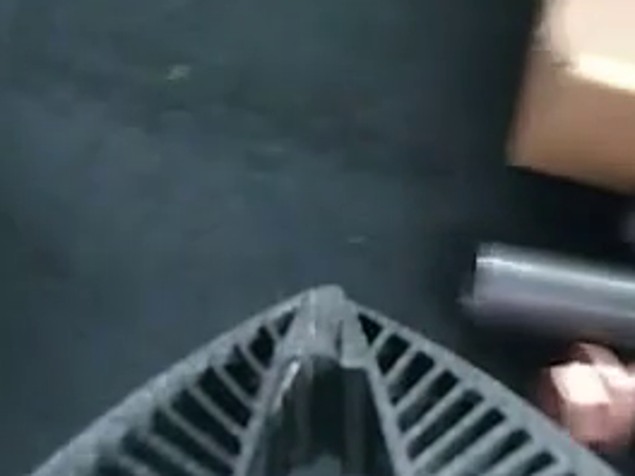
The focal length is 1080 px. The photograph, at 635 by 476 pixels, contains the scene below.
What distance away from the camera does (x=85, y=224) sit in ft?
0.805

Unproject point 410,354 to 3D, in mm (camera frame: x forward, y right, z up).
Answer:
(114, 10, -12)

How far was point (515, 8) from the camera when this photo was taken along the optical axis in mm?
276

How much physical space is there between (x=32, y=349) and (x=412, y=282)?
0.080 metres

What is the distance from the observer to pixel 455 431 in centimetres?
10.2

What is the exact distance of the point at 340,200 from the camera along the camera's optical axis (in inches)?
9.89

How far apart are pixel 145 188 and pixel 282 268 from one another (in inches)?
1.42

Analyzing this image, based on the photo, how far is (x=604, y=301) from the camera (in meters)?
0.229

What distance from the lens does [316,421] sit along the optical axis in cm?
12.3

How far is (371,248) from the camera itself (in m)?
0.246

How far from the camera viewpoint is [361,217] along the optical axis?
9.82 inches

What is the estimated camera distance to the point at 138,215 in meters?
0.247

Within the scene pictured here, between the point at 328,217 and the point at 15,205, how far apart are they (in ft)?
0.221

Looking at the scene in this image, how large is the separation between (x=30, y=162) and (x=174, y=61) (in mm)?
41

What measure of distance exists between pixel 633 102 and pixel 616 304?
4.4 cm

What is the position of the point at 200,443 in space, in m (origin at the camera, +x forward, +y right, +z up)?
(0.104, -0.011, -0.019)

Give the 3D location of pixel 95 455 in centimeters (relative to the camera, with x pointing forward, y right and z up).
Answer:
(10.0, -1.9, -1.9)
